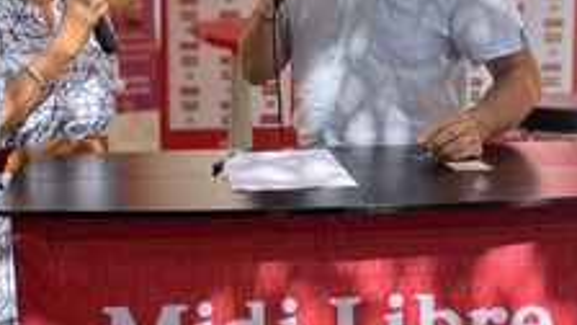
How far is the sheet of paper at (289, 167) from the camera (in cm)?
202.3
